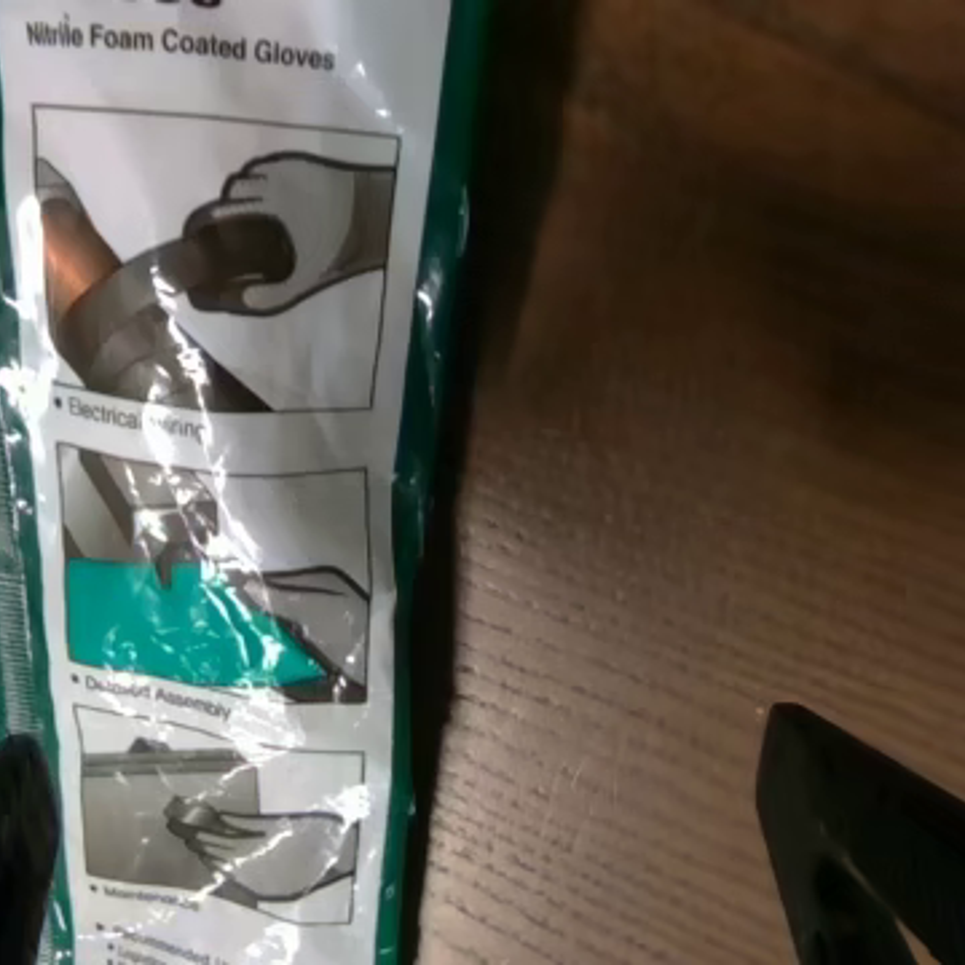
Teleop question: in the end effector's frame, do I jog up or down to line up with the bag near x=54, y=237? Up
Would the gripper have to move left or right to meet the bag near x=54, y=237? Left
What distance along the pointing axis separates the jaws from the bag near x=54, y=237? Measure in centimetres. 5.1 cm
